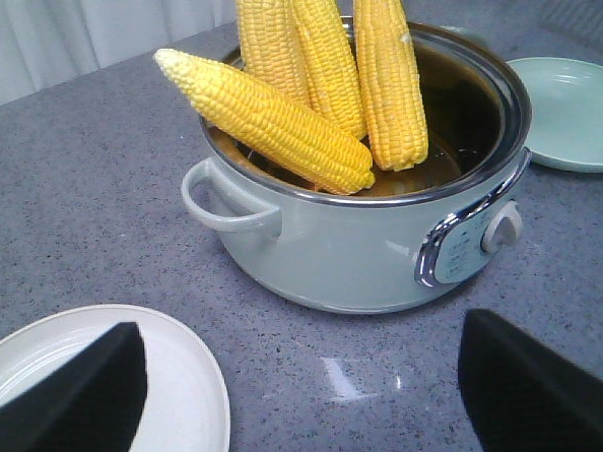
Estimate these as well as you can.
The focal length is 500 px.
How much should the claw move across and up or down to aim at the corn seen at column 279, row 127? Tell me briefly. Approximately 11 mm left and 5 mm up.
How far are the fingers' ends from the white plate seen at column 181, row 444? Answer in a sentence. The fingertips are 249 mm from the white plate seen at column 181, row 444.
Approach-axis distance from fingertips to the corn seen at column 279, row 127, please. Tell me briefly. The corn seen at column 279, row 127: 243 mm.
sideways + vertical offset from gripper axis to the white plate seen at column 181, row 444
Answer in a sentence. In the end effector's frame, pointing the fingers straight at the white plate seen at column 181, row 444 calls for a shift of 75 mm left and 183 mm down.
